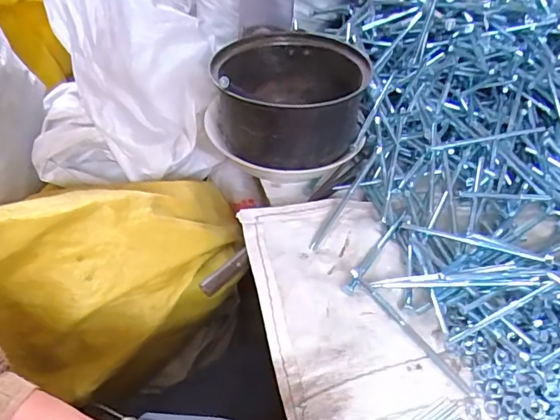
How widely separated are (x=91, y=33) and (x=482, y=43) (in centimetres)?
44.6

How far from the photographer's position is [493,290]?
17.62 inches

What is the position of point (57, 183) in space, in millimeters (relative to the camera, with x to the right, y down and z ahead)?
(-262, -31, 555)

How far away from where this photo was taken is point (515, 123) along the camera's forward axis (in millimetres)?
578

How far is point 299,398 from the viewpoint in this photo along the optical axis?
0.393m

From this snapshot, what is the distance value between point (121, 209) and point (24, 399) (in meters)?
0.212

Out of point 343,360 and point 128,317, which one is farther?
point 128,317

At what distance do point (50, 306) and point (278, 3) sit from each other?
42.7 centimetres

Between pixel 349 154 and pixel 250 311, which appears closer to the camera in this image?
pixel 349 154

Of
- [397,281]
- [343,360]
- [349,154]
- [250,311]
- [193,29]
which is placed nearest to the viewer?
[343,360]

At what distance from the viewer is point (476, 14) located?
1.794 ft

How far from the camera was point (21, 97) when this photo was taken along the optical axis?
53.3cm

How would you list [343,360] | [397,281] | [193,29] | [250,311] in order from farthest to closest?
1. [250,311]
2. [193,29]
3. [397,281]
4. [343,360]

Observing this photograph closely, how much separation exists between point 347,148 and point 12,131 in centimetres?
37.1

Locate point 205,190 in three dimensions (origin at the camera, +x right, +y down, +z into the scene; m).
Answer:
(-0.095, -0.025, 0.600)

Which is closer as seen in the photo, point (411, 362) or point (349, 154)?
point (411, 362)

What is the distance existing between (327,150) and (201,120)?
0.192m

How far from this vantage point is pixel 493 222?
0.548m

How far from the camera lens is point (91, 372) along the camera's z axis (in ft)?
1.576

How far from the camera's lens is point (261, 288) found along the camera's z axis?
1.516 feet

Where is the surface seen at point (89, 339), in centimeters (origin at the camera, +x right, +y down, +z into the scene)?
(-19.4, 13.2, 48.2)

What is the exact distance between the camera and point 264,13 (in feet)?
1.956

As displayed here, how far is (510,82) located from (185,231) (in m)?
0.420
